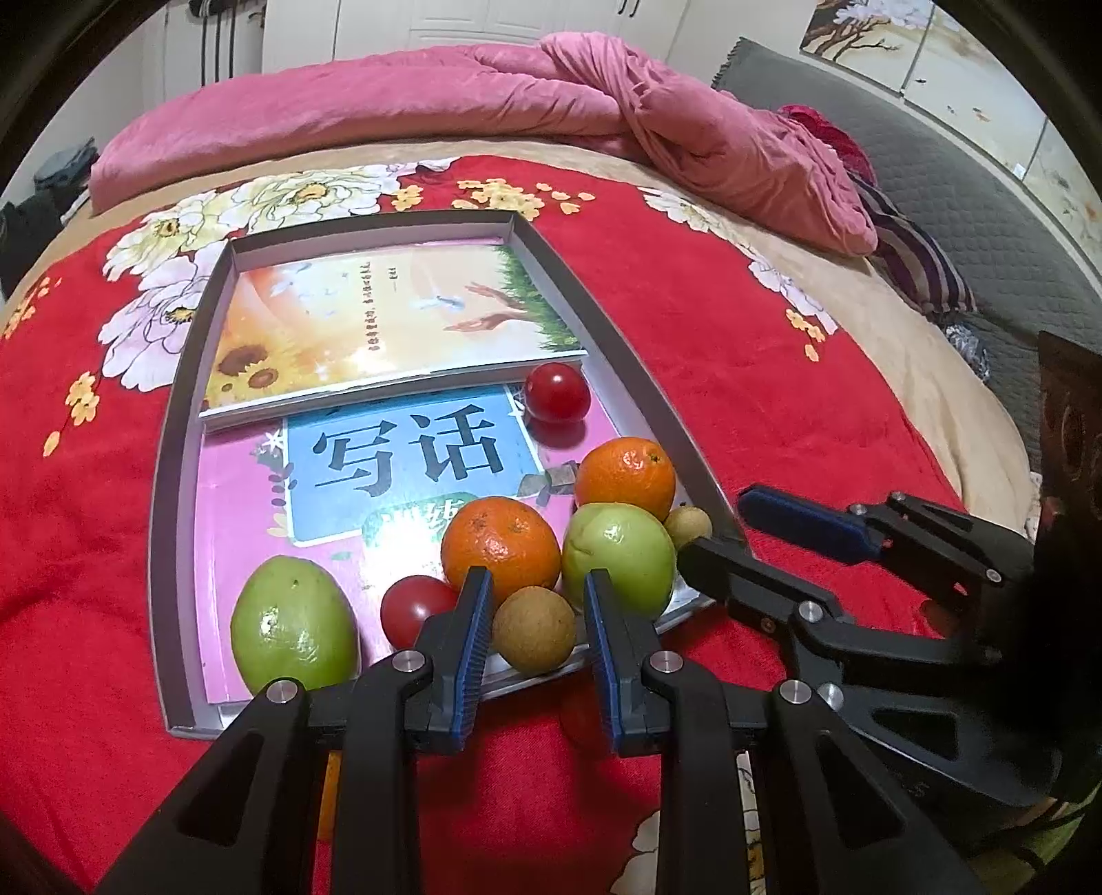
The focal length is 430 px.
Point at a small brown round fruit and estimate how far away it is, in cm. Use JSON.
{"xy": [534, 630], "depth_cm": 11.2}
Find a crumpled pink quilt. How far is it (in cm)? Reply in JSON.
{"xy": [620, 116], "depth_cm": 54.5}
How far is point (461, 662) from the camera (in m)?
0.081
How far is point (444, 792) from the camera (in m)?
0.115
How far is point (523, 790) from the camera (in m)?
0.121
